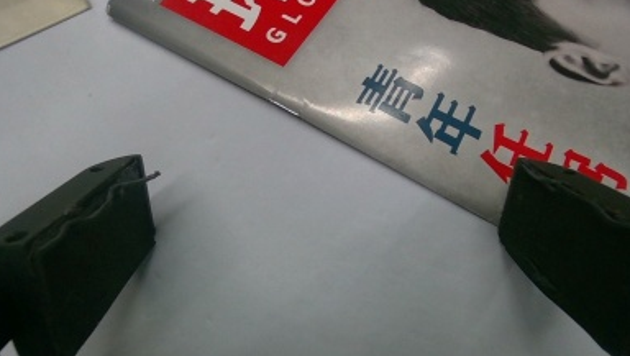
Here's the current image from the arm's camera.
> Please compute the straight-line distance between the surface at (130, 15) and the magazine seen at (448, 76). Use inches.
Around 4 in.
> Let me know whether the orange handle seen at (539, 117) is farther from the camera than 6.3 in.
I can't spot any orange handle.
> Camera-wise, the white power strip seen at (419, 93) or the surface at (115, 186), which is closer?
I can't spot any white power strip.
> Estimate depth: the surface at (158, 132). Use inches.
Around 4 in.
